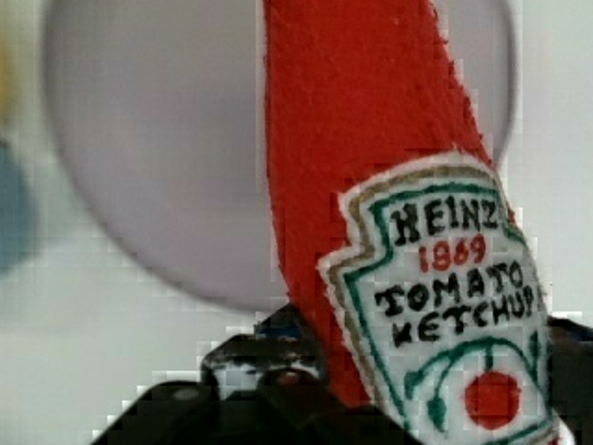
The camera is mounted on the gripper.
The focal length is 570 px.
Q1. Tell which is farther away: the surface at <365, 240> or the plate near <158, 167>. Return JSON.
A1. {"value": "plate near <158, 167>"}

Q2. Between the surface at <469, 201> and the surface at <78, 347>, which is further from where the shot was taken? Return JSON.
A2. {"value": "surface at <78, 347>"}

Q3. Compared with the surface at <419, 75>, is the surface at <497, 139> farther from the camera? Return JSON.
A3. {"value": true}

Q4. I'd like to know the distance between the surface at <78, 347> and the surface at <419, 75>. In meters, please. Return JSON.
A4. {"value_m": 0.276}

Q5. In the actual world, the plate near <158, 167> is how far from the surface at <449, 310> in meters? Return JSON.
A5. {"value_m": 0.224}

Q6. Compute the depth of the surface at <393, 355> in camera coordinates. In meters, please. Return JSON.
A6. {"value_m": 0.127}

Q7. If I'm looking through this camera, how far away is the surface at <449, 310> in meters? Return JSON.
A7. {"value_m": 0.128}

